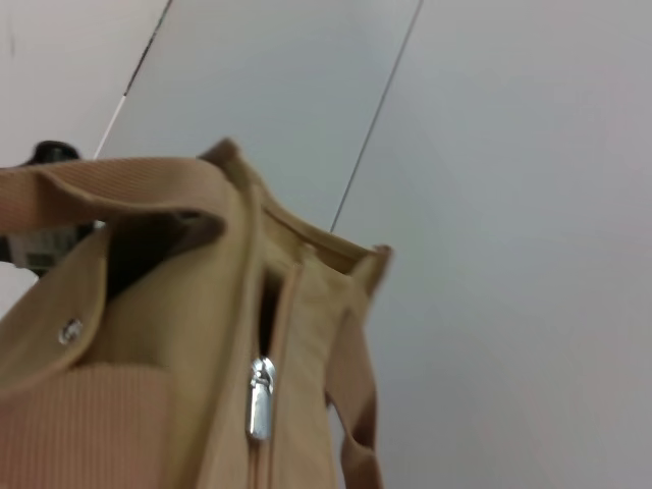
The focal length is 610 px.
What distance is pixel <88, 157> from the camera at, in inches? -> 32.1 inches
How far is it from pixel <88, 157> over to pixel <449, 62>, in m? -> 0.478 metres
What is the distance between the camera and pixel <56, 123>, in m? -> 0.774 metres
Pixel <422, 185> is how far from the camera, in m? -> 0.619 metres
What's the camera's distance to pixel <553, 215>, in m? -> 0.558 metres
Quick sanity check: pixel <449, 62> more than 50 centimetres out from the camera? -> yep
